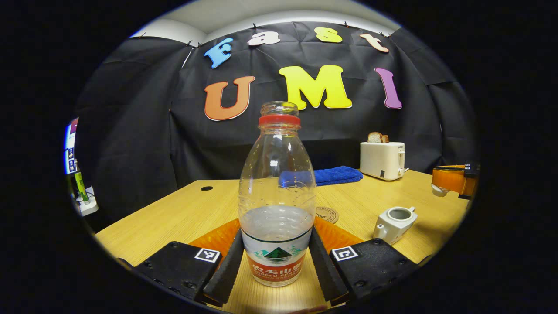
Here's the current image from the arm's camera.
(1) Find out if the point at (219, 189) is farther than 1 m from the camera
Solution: nope
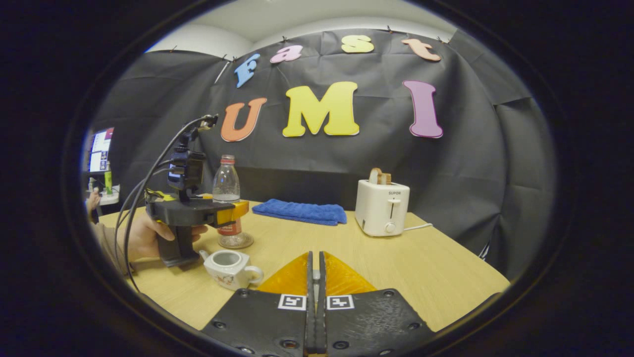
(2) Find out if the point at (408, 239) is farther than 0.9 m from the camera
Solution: nope
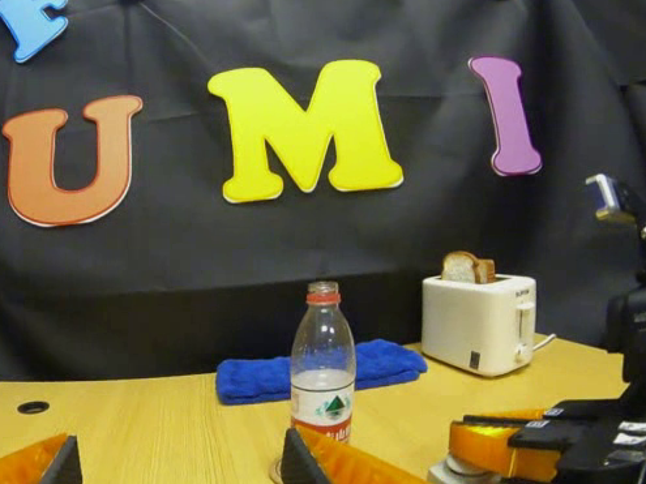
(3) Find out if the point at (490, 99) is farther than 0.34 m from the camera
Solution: yep
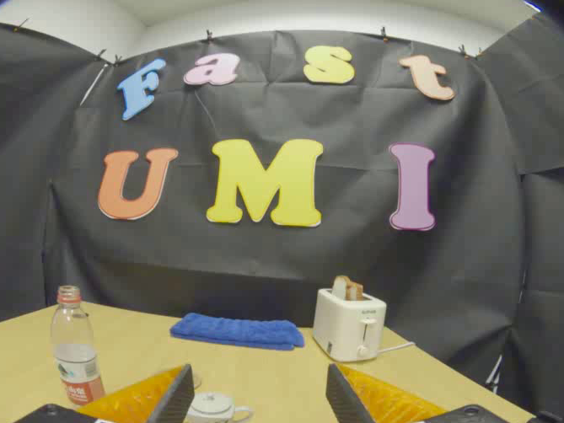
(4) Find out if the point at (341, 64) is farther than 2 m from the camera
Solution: nope
